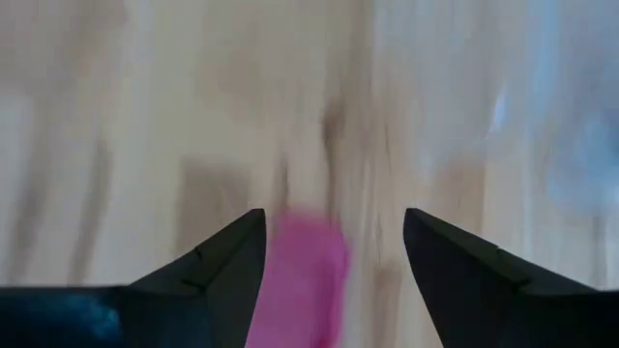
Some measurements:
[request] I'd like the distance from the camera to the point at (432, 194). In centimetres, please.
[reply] It's roughly 22.9 cm from the lens.
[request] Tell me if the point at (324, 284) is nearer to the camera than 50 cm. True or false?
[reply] True
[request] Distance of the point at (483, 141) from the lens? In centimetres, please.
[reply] Roughly 24.4 cm.
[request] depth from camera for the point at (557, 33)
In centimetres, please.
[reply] 27.3 cm, roughly.
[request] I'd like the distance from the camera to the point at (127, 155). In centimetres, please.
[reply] Around 18.5 cm.
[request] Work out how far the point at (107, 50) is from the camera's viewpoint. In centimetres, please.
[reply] About 19.2 cm.
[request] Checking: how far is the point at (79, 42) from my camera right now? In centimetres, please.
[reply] Around 18.9 cm.
